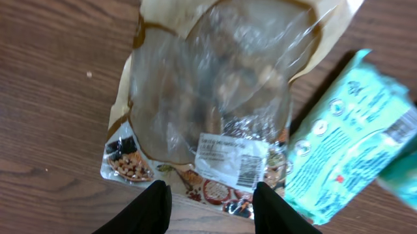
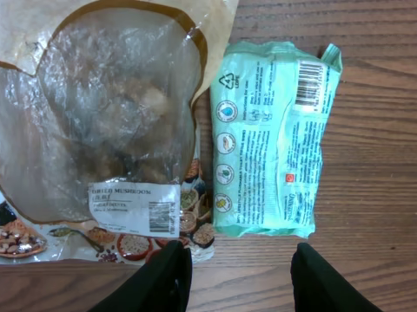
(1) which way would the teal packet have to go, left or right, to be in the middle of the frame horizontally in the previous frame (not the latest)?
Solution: left
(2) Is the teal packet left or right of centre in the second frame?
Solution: right
